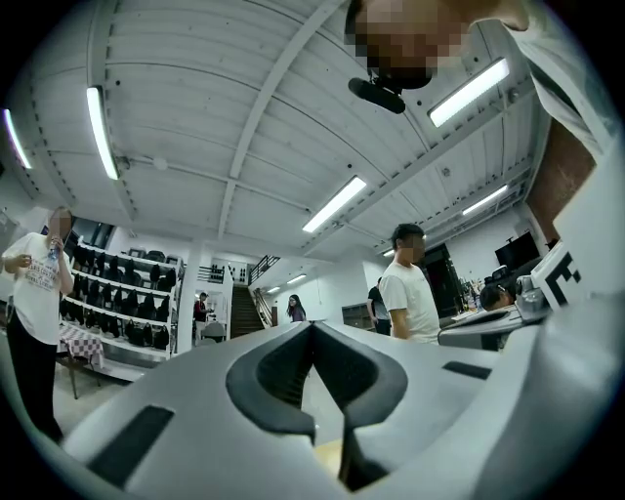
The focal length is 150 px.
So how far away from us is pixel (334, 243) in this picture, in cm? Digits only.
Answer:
399.1
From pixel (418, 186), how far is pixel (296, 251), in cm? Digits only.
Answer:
315.2
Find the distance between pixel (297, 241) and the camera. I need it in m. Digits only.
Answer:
3.747
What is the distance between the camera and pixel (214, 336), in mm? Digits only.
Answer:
2333
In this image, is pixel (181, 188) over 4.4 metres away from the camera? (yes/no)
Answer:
no
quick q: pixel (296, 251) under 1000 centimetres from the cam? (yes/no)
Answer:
yes
